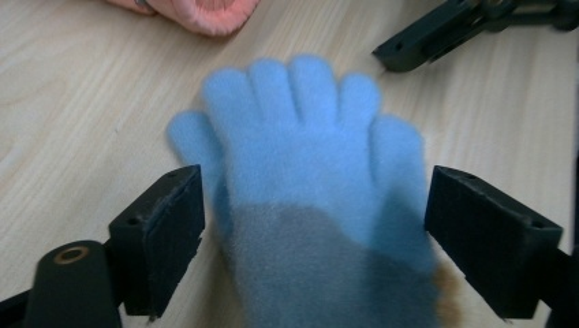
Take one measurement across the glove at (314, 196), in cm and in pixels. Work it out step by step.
Actual size ≈ 7.2 cm
Edge pixels: (213, 208), (425, 185)
Size in the image = √((425 − 213)² + (208 − 185)²) = 213 px
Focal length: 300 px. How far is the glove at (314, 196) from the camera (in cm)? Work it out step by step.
Distance from the camera = focal length × actual size ÷ size in the image = 300 × 7.2 ÷ 213 = 10.1 cm
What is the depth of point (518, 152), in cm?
14.4
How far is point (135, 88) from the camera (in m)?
0.13
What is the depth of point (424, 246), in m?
0.09
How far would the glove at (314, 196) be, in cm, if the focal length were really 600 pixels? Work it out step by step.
Distance from the camera = focal length × actual size ÷ size in the image = 600 × 7.2 ÷ 213 = 20.3 cm
